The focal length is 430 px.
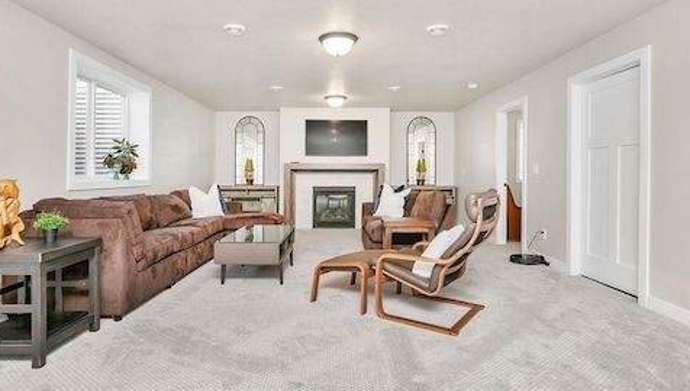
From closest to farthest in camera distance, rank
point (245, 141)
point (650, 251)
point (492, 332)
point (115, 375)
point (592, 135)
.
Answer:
point (115, 375)
point (492, 332)
point (650, 251)
point (592, 135)
point (245, 141)

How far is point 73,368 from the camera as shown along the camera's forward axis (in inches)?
88.3

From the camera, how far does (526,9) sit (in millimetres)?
3429

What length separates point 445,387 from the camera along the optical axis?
203 cm

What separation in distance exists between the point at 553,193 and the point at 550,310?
2.06m

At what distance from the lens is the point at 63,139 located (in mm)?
3940

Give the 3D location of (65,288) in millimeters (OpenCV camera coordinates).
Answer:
(-1970, 661, 3010)

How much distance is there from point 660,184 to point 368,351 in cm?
264

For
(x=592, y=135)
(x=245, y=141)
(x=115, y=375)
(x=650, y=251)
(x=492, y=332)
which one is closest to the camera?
(x=115, y=375)

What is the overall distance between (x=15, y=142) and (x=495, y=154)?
19.7 feet

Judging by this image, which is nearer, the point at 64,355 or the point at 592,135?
the point at 64,355

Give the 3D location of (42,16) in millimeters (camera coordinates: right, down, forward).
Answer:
(-2535, -1500, 3617)

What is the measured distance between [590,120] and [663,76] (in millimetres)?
1073

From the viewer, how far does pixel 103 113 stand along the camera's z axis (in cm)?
515

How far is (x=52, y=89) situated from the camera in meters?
3.81

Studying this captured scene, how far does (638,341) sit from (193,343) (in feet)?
9.05

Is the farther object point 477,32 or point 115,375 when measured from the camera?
point 477,32

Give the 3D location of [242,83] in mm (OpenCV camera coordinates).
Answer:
(-1473, -1615, 6213)

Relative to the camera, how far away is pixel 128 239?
3118 millimetres

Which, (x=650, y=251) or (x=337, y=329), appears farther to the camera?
(x=650, y=251)

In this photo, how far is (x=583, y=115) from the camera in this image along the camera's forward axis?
4463 millimetres

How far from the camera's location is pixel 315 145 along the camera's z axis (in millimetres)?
8430

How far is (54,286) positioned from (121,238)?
49 centimetres
